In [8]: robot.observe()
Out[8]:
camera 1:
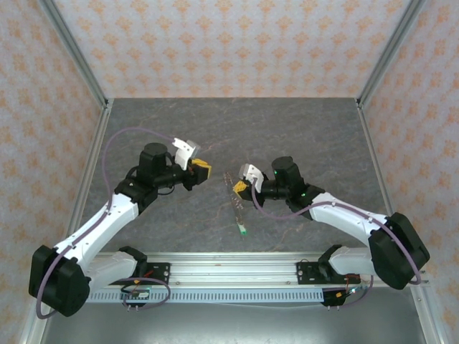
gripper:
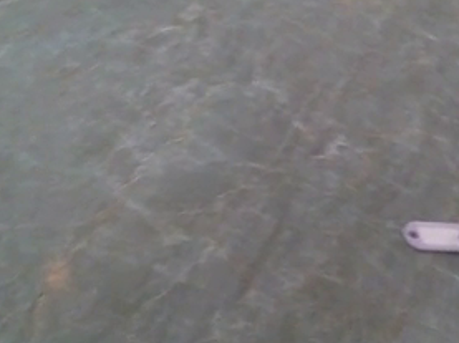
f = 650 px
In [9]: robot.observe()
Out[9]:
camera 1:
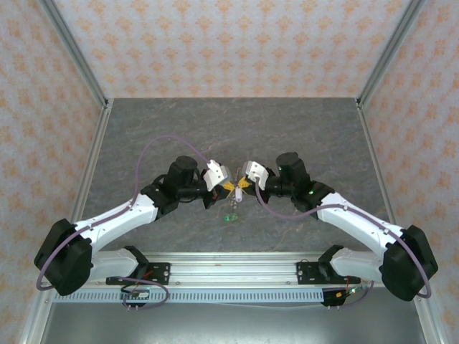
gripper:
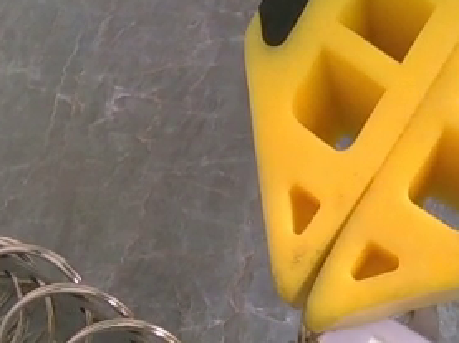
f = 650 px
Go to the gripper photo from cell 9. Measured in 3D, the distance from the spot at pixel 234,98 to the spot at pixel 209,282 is 125 millimetres.
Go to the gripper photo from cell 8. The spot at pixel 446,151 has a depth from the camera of 472 millimetres.
